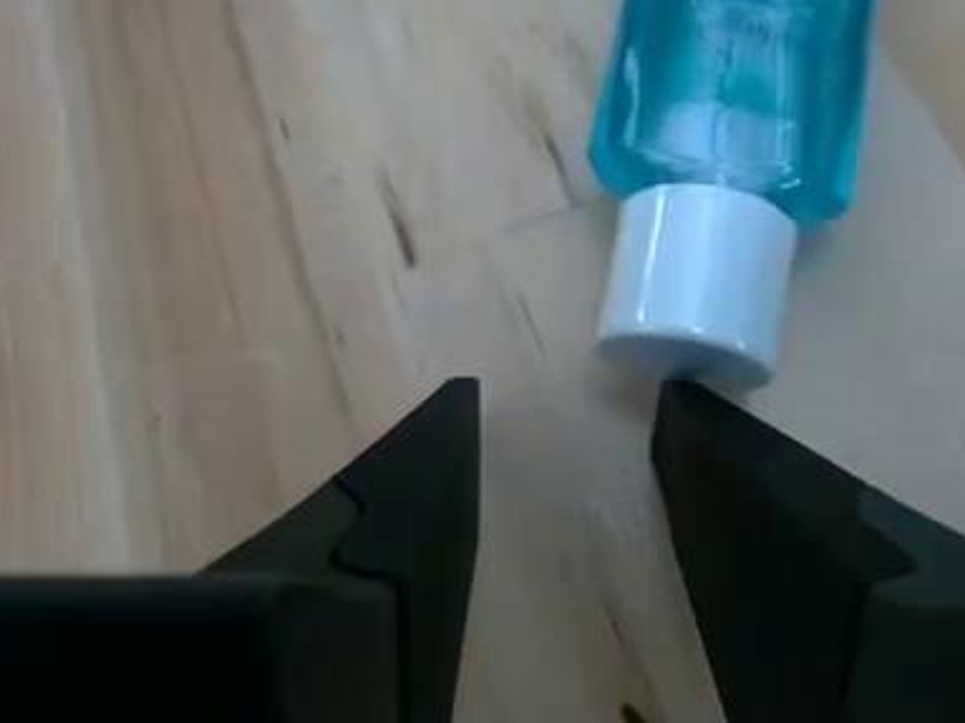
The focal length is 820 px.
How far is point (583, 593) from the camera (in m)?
0.103
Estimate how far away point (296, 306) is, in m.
0.122
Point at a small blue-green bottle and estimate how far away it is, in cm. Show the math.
Pixel: (731, 96)
Edges: (607, 78), (859, 111)
Size in the image = √((859 − 607)² + (111 − 78)²) = 254 px
True size ≈ 3.2 cm
Distance = focal length × true size ÷ size in the image = 820 × 3.2 ÷ 254 = 10.3 cm
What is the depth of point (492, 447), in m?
0.111
